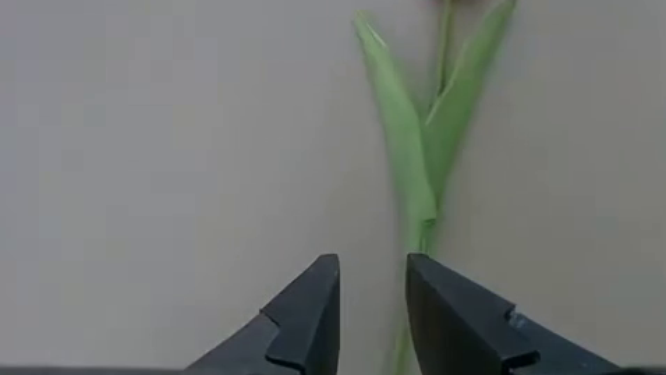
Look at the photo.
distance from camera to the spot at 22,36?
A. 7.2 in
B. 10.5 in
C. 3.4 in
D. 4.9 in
A
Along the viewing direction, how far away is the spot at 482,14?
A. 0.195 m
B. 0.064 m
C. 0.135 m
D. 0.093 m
A
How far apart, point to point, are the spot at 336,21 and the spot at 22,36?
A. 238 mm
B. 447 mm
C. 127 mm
C
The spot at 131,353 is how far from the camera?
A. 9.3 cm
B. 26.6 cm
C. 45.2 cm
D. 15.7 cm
D
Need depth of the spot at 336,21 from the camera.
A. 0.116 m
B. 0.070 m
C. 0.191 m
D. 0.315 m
C
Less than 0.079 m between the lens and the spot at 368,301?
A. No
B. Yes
A
